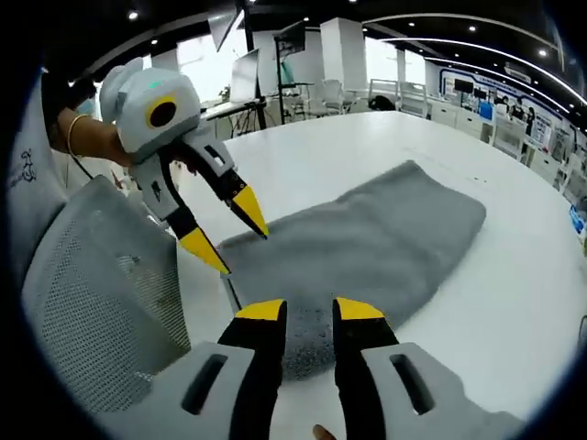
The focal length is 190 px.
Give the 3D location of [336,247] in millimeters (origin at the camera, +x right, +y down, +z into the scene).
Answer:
(38, 40, 223)

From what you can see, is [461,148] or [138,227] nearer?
[138,227]

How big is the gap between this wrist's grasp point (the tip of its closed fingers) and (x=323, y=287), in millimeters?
59

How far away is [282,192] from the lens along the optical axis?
0.329 meters

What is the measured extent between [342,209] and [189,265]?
227mm

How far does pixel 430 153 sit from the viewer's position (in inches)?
17.28

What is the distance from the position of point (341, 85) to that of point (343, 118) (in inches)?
114.61

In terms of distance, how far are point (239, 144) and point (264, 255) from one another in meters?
0.504

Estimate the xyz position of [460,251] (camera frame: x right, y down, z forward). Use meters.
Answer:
(0.203, 0.049, 0.187)

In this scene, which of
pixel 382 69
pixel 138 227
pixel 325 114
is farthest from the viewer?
pixel 382 69

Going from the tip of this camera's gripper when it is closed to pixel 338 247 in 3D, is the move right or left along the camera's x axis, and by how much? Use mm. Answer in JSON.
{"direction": "right", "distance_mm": 30}

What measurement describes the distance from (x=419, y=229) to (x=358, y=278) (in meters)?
0.116

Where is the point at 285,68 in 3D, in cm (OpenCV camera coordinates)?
(-17.4, -143.2, 151.5)

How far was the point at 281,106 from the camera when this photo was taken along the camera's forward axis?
1.831 metres

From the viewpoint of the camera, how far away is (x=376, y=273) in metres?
0.188

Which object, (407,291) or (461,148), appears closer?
(407,291)

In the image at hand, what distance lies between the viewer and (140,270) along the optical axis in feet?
0.548

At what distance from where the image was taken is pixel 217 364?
0.159 ft

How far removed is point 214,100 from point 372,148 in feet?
11.303

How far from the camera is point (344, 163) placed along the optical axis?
1.318 ft

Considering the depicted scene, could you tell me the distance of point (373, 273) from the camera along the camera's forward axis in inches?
7.42

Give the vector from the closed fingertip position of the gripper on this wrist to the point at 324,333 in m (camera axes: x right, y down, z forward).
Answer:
(0.006, 0.046, 0.015)

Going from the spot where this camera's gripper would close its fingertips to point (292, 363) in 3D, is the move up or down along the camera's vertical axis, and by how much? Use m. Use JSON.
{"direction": "down", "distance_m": 0.067}

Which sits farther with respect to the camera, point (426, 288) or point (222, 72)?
point (222, 72)

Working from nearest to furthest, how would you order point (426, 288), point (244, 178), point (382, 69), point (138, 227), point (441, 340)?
1. point (441, 340)
2. point (426, 288)
3. point (138, 227)
4. point (244, 178)
5. point (382, 69)

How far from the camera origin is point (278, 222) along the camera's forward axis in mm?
266

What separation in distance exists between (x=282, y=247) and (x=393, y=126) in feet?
2.266
